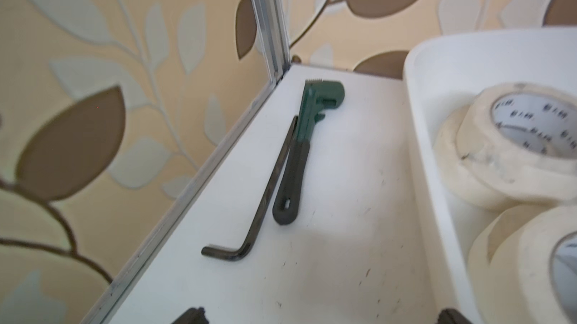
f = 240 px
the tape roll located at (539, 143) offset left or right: 226 millimeters to the right
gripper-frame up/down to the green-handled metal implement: 44 millimeters up
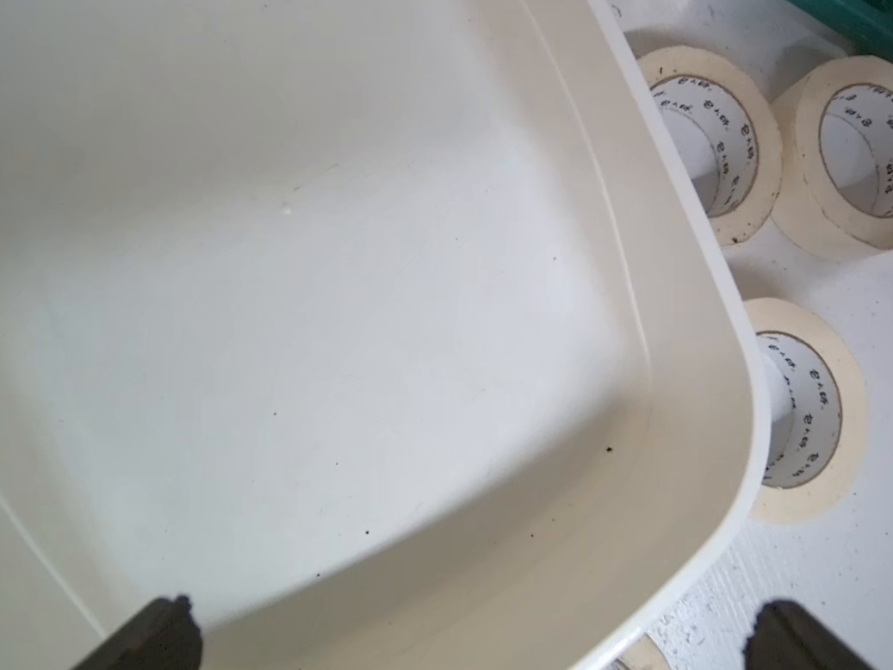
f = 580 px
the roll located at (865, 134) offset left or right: 265 millimeters to the right
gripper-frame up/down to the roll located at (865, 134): 7 millimeters up
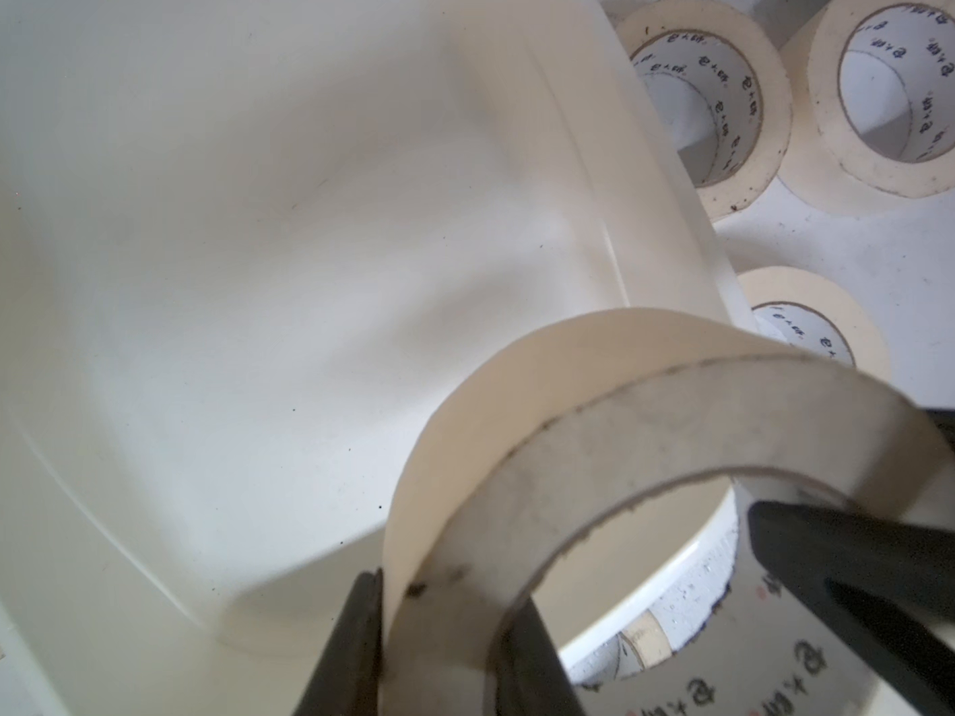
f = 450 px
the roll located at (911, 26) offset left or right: 265 millimeters to the right
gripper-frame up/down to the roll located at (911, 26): 121 millimeters up
